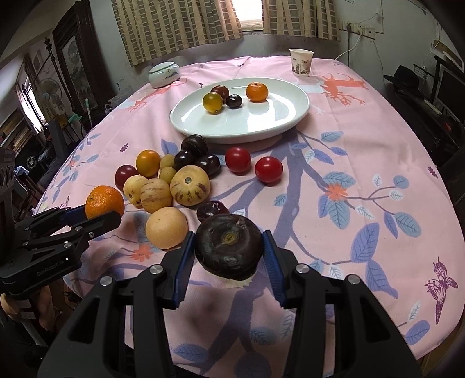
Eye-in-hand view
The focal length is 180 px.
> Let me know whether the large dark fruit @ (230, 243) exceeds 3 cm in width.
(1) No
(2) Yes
(2)
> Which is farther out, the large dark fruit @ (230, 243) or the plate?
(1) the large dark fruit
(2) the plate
(2)
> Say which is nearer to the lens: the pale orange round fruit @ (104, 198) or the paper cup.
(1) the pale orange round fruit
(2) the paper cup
(1)
